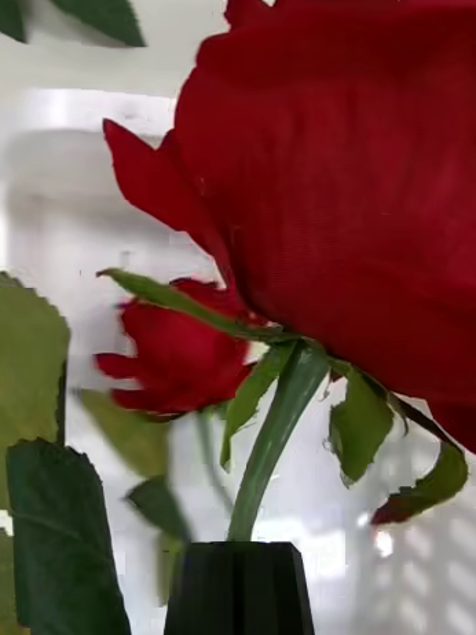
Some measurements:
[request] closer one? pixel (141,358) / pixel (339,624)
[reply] pixel (141,358)
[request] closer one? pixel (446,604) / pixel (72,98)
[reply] pixel (72,98)
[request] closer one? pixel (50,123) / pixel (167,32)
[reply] pixel (50,123)
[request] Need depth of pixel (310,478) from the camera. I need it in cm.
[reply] 34.5
